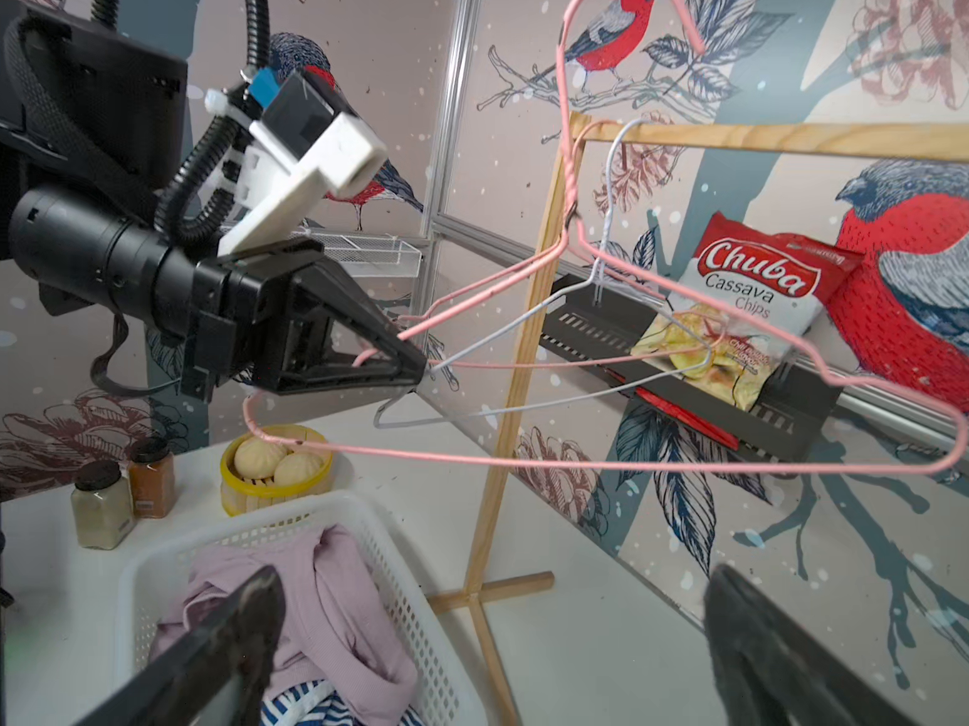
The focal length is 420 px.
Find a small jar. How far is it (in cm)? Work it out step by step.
Pixel: (102, 505)
Endpoints: (95, 462), (109, 549)
Size in the image = √((109 − 95)² + (549 − 462)²) = 88 px
Physical size ≈ 11.3 cm
Depth = focal length × physical size / size in the image = 420 × 11.3 / 88 = 53.9 cm
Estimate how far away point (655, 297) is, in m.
0.641
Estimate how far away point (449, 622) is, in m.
0.578
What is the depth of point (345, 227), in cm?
86.9
